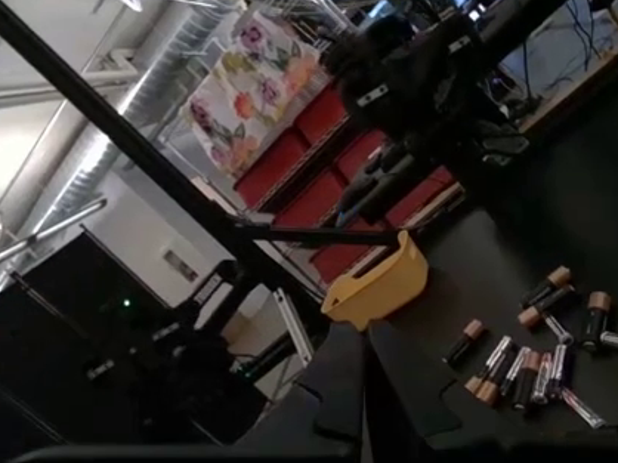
### How far must I push the gripper forward so the fingertips line up with the black-and-copper Duracell battery at pixel (599, 301)?
approx. 21.9 cm

### Quick one: lateral offset from the jaws to the black-and-copper Duracell battery at pixel (599, 301)?
right by 19.9 cm

